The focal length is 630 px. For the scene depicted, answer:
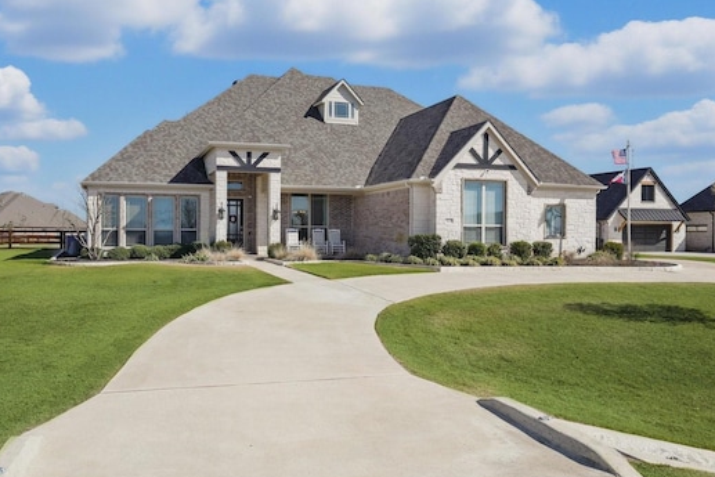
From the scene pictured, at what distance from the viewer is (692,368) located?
11.6 meters

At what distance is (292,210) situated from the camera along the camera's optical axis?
2981 centimetres

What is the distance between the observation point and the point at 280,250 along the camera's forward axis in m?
25.9

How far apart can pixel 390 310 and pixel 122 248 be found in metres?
16.4

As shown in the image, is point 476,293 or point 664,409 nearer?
point 664,409

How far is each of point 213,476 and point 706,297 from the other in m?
16.0

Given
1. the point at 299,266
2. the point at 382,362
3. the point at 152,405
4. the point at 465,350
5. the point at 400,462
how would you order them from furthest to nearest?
the point at 299,266
the point at 465,350
the point at 382,362
the point at 152,405
the point at 400,462

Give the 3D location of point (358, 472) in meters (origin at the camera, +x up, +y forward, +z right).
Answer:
(-1.98, 5.39, 0.01)

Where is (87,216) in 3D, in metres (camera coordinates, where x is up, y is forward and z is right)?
(0.94, 26.25, -11.42)

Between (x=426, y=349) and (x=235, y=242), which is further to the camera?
(x=235, y=242)

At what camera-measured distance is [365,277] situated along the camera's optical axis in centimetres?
1917

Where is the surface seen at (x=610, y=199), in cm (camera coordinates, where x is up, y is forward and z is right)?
(282, 4579, 1830)

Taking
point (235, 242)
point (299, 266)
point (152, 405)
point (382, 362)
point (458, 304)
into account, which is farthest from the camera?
point (235, 242)

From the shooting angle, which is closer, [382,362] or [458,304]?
[382,362]

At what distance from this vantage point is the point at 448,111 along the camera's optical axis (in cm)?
2883

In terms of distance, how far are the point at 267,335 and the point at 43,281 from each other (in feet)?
33.3

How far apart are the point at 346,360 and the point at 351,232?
21720 mm

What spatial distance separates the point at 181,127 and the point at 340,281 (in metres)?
16.6

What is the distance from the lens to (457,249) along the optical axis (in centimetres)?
2467

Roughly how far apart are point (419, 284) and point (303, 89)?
19.8m

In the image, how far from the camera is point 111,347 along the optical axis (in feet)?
32.8

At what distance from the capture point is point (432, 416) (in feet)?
22.8

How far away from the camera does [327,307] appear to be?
1365 centimetres
